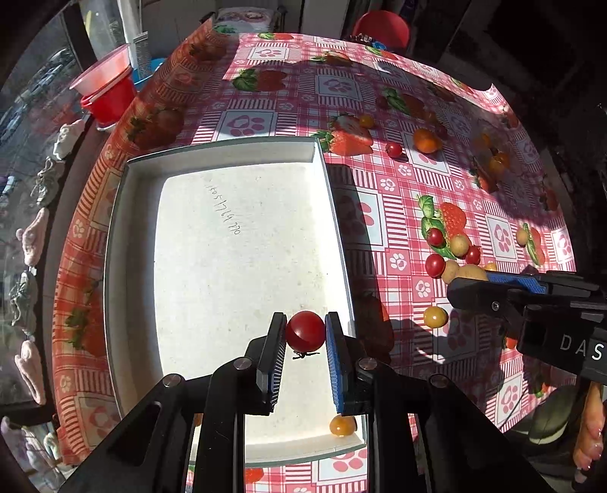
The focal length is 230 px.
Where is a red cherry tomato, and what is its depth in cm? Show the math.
Position in the image: (305, 331)
Opposite edges: (295, 314), (315, 351)
Size in pixels = sqrt((315 - 295)^2 + (351 - 314)^2) = 42 px
True size: about 2.1 cm
Distance from the camera = focal length * true size / size in pixels = 230 * 2.1 / 42 = 11.5 cm
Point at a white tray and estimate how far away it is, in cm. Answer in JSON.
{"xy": [133, 243], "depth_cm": 18.7}
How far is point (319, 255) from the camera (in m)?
0.215
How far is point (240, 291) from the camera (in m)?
0.195
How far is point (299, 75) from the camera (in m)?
0.303
